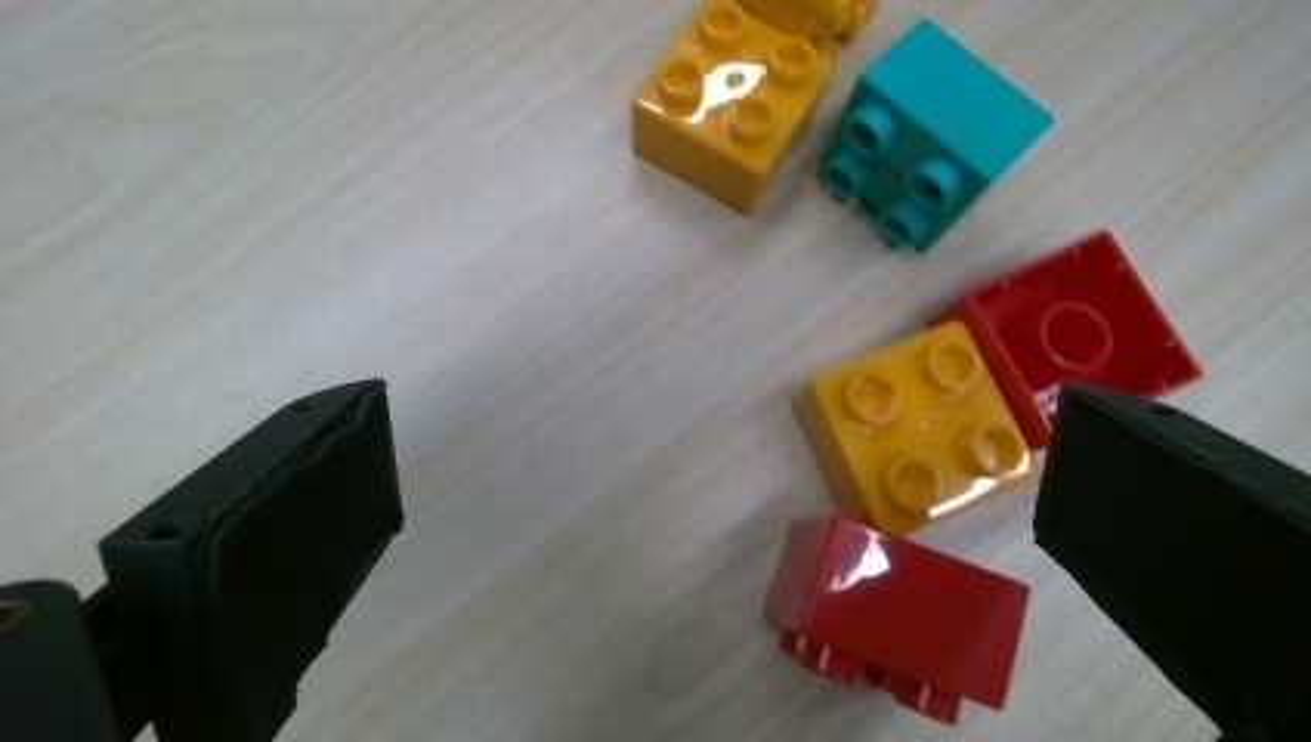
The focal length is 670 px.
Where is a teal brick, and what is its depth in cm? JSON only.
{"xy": [941, 125], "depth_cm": 12.1}
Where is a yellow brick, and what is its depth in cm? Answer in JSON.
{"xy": [904, 415], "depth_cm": 12.1}
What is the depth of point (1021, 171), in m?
0.15
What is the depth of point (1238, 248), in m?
0.15
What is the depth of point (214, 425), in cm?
13.9
